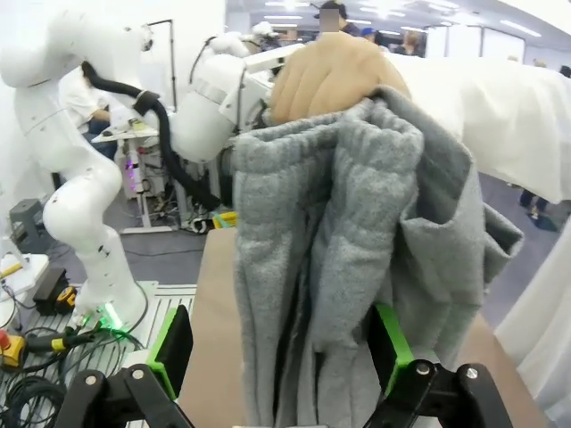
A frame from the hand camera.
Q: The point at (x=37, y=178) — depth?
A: 8.6 ft
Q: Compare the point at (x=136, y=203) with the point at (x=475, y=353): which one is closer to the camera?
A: the point at (x=475, y=353)
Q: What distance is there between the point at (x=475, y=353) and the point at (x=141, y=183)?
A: 8.2 ft
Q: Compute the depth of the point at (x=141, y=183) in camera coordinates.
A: 7.9 ft
